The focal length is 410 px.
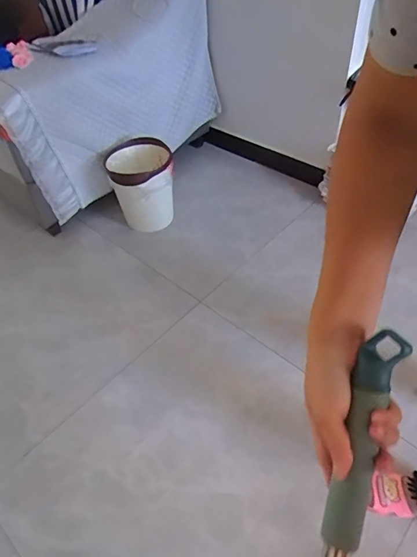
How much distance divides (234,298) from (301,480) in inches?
24.71

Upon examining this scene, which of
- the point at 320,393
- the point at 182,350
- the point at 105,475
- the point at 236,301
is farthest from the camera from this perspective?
the point at 236,301

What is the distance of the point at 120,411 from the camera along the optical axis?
116.6 cm

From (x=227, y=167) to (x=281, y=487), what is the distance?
1.511m

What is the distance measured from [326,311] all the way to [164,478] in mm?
848

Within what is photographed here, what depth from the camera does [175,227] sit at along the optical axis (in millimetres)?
1819

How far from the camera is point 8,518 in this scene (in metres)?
1.001

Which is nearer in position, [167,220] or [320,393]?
[320,393]

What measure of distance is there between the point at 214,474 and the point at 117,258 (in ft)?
3.097

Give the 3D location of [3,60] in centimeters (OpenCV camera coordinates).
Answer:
(-71.4, -75.9, 144.3)

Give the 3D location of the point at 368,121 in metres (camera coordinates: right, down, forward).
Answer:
(0.130, -0.127, 0.337)

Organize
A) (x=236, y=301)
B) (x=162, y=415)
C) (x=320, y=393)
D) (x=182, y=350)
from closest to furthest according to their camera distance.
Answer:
(x=320, y=393), (x=162, y=415), (x=182, y=350), (x=236, y=301)

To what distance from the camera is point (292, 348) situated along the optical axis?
1333 millimetres

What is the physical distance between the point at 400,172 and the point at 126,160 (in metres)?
1.381

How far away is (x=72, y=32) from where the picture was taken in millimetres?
1701

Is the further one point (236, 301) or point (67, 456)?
point (236, 301)

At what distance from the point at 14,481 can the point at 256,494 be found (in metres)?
0.610

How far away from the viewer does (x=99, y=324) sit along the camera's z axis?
151.0 cm

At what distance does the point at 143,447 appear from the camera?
109.9cm

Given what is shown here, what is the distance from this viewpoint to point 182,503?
100.2cm

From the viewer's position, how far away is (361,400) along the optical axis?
352mm

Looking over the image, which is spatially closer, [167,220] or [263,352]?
[263,352]

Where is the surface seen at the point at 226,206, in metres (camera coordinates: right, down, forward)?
(0.085, -0.343, 1.990)
